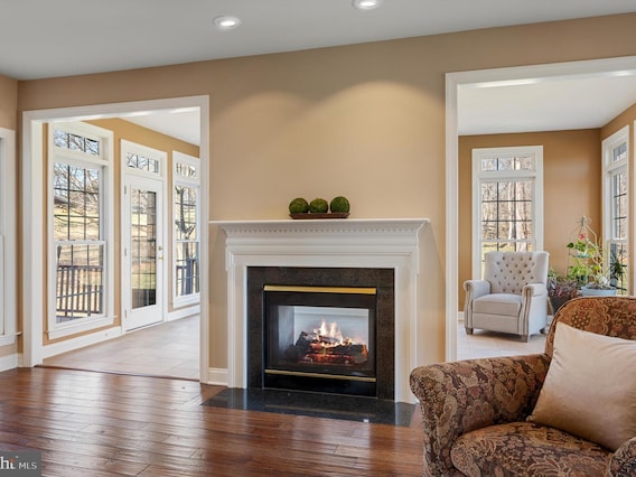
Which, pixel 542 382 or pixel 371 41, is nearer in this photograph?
pixel 542 382

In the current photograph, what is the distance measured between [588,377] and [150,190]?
5858 millimetres

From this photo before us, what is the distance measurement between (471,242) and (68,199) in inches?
206

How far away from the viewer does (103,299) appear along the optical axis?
5.52 m

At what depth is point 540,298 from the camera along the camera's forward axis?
5.74 m

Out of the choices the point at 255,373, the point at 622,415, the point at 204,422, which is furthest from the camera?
the point at 255,373

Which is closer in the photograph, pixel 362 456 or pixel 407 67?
pixel 362 456

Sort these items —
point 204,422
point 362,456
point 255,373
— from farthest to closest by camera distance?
point 255,373, point 204,422, point 362,456

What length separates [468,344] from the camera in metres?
5.42

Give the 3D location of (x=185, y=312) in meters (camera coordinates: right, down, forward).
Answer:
(-2.03, 1.14, 7.23)

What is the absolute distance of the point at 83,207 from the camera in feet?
17.4

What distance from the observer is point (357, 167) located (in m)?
3.52

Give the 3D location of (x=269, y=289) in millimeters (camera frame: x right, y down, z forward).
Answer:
(-378, 396, 3676)

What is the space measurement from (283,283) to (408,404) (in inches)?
49.7

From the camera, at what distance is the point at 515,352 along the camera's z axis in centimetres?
502

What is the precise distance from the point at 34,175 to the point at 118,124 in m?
1.54

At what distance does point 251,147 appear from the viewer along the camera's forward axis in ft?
12.3

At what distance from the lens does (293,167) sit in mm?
3664

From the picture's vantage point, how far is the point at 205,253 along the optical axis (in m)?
3.84

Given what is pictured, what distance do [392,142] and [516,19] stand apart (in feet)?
3.71

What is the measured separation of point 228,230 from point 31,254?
2093 millimetres

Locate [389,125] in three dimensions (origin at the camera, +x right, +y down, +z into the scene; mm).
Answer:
(521, -824, 3454)
